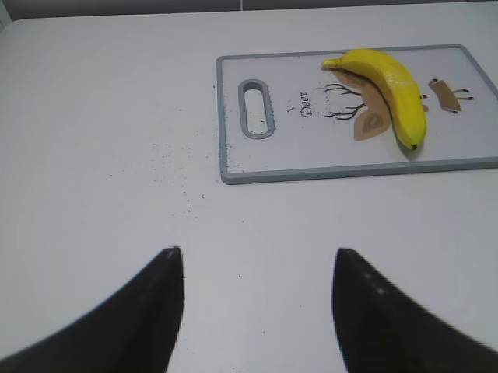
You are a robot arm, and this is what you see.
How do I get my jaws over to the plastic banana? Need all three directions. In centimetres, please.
right 16.8 / up 1.0 / forward 35.7
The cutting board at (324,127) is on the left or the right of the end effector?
right
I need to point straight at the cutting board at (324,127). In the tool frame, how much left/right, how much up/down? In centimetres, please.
right 8.2 / down 3.4
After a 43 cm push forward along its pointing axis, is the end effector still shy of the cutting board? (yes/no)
No
